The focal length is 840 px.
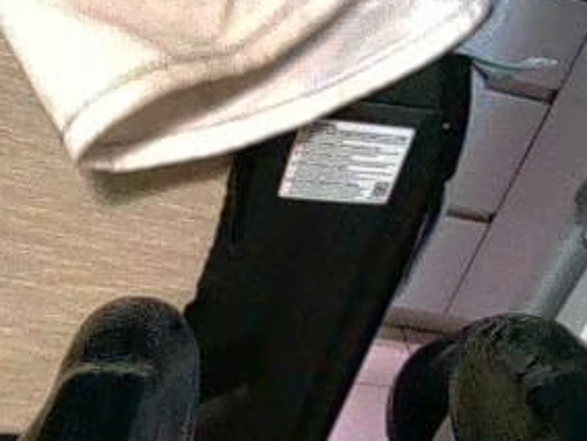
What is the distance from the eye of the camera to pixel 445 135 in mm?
406

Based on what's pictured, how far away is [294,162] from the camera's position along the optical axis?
39.3 cm

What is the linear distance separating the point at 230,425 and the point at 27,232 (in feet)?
0.612

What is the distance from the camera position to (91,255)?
1.295ft

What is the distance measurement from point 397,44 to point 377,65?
0.046 ft

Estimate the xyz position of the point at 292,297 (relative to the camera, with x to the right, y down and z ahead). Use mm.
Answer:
(-1, 41, 442)

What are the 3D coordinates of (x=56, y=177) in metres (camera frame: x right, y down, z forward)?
(-0.106, -0.019, 0.370)

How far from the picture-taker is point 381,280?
0.451 m

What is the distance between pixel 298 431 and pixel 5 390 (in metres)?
0.183

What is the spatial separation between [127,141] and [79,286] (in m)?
0.109

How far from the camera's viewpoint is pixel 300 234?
1.374 feet

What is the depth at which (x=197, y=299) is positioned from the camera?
1.384 ft

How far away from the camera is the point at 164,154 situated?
1.050 ft

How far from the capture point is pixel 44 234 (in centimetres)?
38.5

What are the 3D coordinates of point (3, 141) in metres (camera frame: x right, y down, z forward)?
(-0.125, -0.034, 0.358)

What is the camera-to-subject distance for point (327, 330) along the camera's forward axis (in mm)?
465

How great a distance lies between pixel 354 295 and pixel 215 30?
17.4cm
